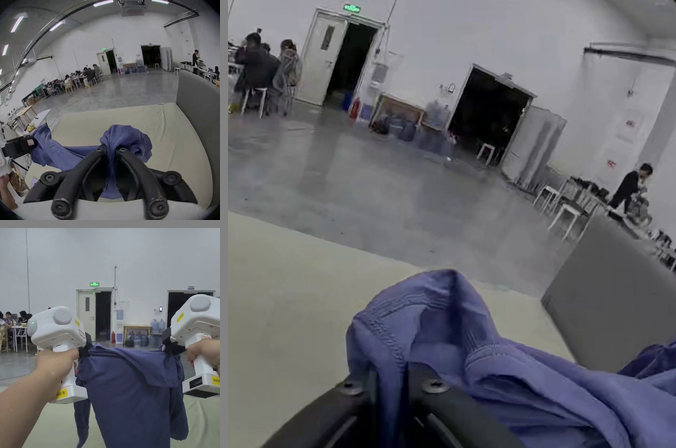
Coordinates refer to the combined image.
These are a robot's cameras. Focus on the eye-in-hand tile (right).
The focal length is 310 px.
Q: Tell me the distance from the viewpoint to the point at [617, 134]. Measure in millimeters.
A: 7304
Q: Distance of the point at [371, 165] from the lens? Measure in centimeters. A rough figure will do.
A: 393
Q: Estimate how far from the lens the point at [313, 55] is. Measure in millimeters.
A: 5416
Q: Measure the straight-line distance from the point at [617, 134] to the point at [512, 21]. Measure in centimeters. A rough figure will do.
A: 382
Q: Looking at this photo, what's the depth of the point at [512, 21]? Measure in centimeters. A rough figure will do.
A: 592
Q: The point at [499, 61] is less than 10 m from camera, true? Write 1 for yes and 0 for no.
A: 1
